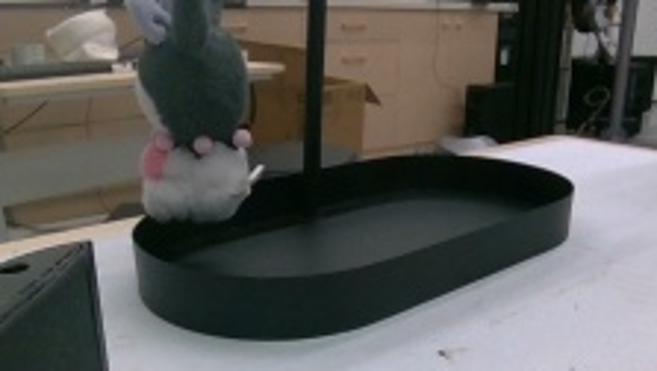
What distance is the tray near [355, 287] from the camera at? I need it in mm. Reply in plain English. The tray near [355, 287] appears at a camera distance of 274 mm.
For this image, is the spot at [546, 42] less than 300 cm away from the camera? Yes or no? Yes
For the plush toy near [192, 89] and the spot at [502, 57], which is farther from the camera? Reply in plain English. Between the plush toy near [192, 89] and the spot at [502, 57], the more distant from the lens is the spot at [502, 57].
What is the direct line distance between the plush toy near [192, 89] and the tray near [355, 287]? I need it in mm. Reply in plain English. Measured point to point, the plush toy near [192, 89] and the tray near [355, 287] are 126 mm apart.
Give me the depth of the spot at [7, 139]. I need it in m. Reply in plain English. The spot at [7, 139] appears at a camera distance of 2.234 m.
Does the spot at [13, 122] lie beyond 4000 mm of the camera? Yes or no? No
